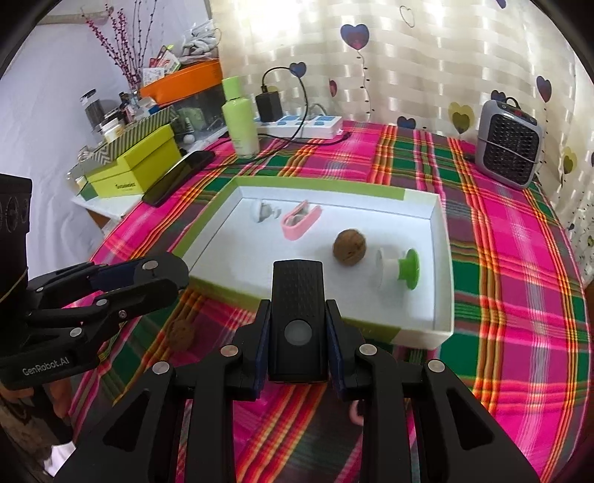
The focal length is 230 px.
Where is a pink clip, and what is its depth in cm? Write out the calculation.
Location: (297, 220)
Edges: (291, 211), (308, 228)
Size in pixels = sqrt((308 - 291)**2 + (228 - 211)**2) = 24 px
Actual size ~ 2.5 cm
Distance from the camera = focal length * actual size / size in pixels = 230 * 2.5 / 24 = 24.0 cm
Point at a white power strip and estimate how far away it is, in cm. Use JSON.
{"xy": [322, 126], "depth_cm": 38.1}
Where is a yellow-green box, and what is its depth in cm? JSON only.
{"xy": [134, 171], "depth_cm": 35.7}
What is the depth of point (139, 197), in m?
0.39
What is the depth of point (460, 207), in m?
0.23
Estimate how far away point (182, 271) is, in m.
0.14
